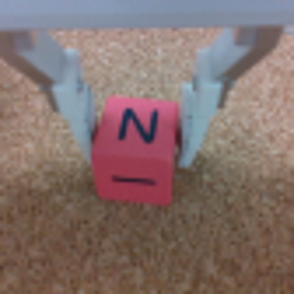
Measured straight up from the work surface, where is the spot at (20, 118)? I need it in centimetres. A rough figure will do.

0

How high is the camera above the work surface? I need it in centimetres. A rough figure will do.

15

